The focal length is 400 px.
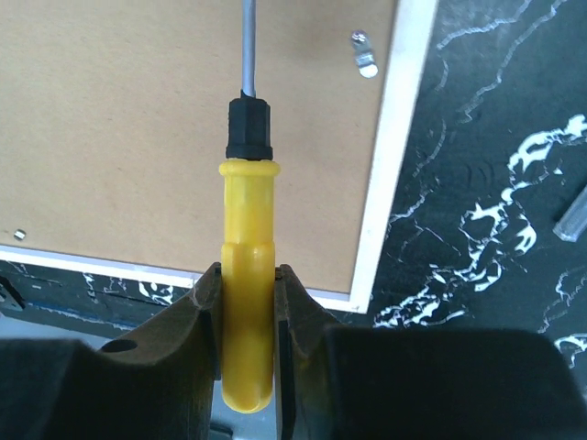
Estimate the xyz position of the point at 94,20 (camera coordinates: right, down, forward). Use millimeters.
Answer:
(-102, -102, 198)

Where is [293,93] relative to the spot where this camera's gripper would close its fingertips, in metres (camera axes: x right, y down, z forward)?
(0.016, -0.086, 0.063)

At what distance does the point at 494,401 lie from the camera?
0.03m

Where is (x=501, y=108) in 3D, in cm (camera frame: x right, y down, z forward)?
(10.7, -5.8, 21.2)

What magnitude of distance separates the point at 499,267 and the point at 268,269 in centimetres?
24.0

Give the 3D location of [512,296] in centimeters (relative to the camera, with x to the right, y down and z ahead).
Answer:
(17.3, 6.1, 32.3)

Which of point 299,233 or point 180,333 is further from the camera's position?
point 299,233

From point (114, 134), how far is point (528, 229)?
0.913 feet

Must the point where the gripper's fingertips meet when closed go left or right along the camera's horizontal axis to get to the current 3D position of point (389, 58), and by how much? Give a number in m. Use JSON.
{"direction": "right", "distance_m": 0.060}

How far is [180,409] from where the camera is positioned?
72 mm

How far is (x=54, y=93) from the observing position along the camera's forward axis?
235mm

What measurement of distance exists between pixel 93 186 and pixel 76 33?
0.395 feet

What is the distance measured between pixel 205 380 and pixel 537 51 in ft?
0.66

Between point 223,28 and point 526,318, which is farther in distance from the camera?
point 526,318

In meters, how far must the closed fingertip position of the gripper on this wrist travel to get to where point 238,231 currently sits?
0.03

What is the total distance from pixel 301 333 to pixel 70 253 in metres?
0.36

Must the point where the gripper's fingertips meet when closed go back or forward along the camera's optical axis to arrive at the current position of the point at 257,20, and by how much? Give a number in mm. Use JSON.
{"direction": "forward", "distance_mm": 39}

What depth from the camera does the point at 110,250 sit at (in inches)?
13.78

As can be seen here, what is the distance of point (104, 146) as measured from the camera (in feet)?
0.85

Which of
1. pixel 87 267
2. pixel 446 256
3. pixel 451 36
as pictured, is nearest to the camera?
pixel 451 36

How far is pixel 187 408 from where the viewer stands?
7.9 centimetres

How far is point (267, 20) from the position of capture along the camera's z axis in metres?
0.19

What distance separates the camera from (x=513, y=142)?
0.739ft

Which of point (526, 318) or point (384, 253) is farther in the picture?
point (526, 318)

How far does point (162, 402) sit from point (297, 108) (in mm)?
182

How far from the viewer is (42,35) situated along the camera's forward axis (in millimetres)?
207

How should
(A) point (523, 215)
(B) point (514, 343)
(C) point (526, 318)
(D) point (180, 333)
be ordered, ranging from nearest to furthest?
(B) point (514, 343)
(D) point (180, 333)
(A) point (523, 215)
(C) point (526, 318)
